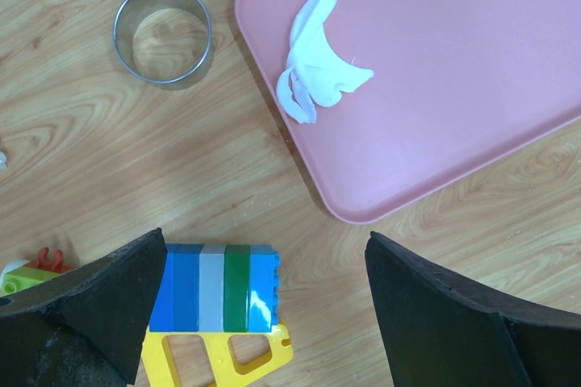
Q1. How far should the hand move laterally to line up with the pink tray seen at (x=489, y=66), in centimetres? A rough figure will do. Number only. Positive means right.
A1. 19

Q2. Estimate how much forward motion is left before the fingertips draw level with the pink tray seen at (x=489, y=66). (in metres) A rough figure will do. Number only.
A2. 0.19

